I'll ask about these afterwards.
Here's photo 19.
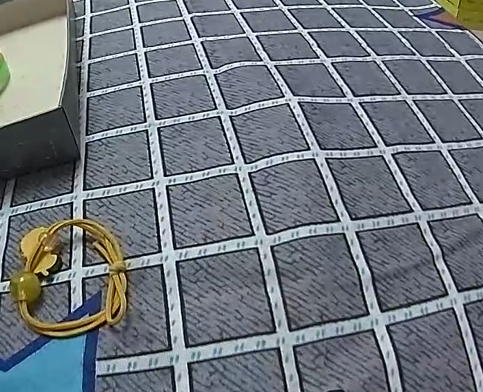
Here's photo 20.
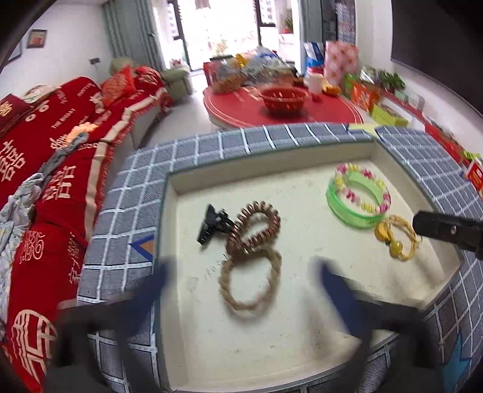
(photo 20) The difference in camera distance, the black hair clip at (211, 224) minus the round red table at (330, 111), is -44 cm.
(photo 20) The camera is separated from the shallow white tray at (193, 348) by 11 cm.
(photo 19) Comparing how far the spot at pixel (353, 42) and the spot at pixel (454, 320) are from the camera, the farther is the spot at pixel (353, 42).
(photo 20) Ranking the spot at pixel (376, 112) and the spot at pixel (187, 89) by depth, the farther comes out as the spot at pixel (187, 89).
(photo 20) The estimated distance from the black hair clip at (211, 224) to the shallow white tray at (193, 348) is 11 cm.
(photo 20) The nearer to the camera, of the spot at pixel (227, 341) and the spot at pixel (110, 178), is the spot at pixel (227, 341).
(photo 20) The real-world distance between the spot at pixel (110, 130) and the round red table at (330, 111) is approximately 114 cm.
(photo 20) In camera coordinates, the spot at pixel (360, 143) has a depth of 21 cm.
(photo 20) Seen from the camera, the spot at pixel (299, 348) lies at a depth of 11 cm.
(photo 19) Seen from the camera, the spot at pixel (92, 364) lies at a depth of 14 cm.
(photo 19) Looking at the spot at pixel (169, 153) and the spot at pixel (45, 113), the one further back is the spot at pixel (169, 153).
